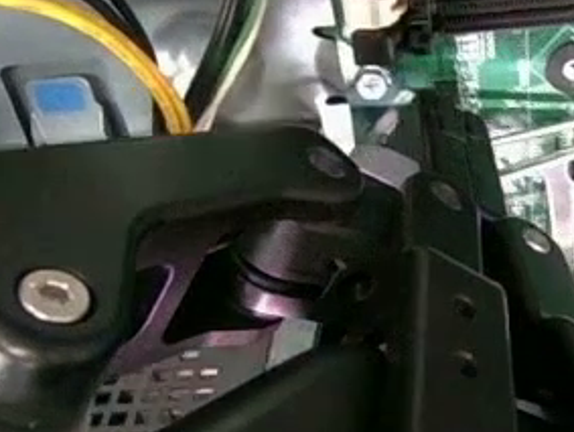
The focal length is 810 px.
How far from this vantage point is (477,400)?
0.077 metres

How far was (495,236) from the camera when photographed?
12.1cm

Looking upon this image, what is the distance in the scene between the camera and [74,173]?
0.291ft

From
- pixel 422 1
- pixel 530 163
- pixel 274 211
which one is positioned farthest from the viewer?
pixel 530 163

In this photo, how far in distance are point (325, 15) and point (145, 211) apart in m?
0.101

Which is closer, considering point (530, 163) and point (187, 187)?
point (187, 187)

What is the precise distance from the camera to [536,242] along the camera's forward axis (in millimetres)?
123

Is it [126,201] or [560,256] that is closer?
[126,201]

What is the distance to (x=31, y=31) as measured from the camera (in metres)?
0.191

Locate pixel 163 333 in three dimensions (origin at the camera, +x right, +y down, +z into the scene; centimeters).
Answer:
(-1.5, 1.4, 10.2)

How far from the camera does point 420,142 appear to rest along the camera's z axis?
0.141m

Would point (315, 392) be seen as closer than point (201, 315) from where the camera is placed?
Yes

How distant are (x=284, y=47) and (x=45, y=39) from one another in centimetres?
5.6

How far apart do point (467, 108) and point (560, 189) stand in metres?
0.030

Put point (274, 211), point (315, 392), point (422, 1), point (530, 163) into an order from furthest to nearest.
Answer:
1. point (530, 163)
2. point (422, 1)
3. point (274, 211)
4. point (315, 392)

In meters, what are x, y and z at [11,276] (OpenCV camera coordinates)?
(-0.024, 0.005, 0.073)

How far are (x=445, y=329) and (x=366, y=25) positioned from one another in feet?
0.255

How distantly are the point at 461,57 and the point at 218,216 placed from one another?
0.295 feet

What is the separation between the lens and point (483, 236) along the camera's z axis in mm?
123

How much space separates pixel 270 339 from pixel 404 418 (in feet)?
0.145

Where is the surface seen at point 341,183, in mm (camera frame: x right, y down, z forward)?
(8, -4, 110)

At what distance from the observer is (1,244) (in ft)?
0.249

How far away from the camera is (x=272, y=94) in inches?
7.46
